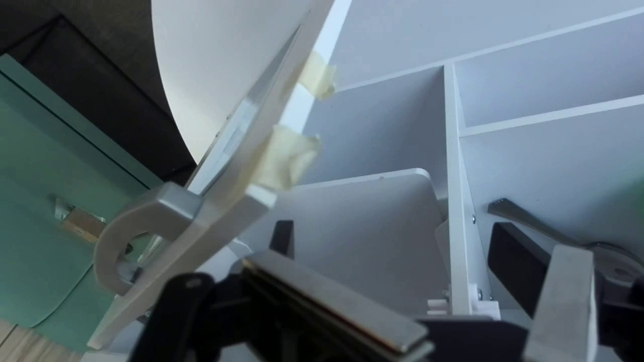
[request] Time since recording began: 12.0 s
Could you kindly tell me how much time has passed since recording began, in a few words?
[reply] 12.0 s
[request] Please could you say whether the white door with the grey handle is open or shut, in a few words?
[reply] It is open.
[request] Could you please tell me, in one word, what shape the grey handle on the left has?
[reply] Curved
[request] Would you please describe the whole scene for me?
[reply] The photo looks into a white piece of furniture with compartments, beside a white panel that has a grey handle and pieces of pale tape on its edge. Dark gripper parts with lighter surfaces reach in from the bottom. A green surface is visible on the left, and a metallic object lies in the compartment on the right.
[request] From the camera, how far is the spot at <533, 221>? Answer in centimeters. Answer in JSON.
[reply] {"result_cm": 31.7}
